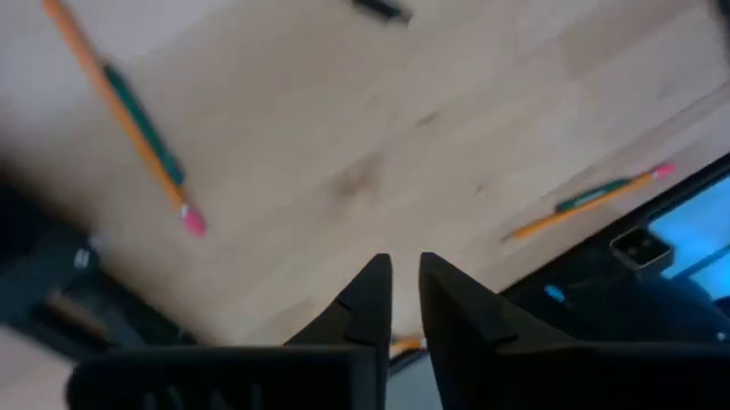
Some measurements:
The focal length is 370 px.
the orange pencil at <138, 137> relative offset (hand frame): 6.7 inches to the left, 0.6 inches up and 6.3 inches forward
